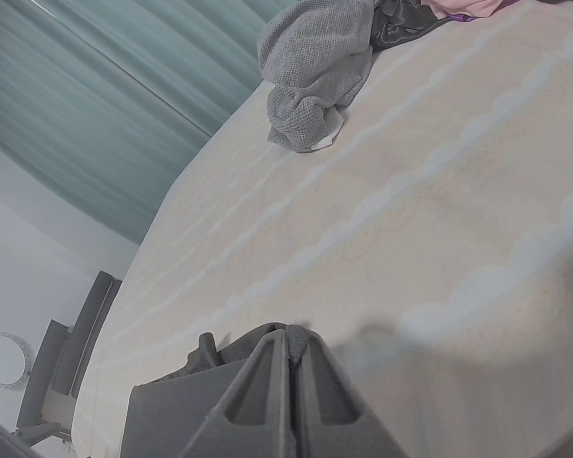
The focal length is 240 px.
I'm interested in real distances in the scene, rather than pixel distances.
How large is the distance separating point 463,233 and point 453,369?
59 millimetres

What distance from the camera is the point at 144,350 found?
313 millimetres

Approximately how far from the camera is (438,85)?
0.485 ft

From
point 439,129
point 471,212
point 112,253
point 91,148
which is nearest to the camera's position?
point 471,212

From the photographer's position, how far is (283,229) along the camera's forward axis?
0.206 meters

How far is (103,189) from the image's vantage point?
1.796 meters

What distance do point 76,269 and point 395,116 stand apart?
9.696 ft

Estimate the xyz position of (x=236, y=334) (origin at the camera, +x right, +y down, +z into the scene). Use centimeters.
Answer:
(-3.9, 8.4, 17.7)

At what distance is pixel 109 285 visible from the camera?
1.974 meters

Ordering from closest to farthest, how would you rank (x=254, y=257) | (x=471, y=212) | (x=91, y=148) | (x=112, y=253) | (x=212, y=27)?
(x=471, y=212) < (x=254, y=257) < (x=212, y=27) < (x=91, y=148) < (x=112, y=253)

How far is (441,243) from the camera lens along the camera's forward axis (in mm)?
101

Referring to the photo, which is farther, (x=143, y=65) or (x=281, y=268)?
(x=143, y=65)

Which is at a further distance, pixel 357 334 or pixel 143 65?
pixel 143 65

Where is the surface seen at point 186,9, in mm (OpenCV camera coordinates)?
(-556, -1196, 922)

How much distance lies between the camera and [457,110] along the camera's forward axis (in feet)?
0.409

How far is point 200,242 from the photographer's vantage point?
1.168 feet

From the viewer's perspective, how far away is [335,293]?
0.438 ft

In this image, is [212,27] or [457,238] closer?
[457,238]

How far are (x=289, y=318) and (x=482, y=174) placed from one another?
5.47 inches

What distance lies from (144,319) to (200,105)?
4.542 feet

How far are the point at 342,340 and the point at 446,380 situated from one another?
0.176 feet

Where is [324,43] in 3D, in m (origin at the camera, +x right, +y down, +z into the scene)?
(0.044, -0.210, 0.221)

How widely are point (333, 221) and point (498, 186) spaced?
10.3cm
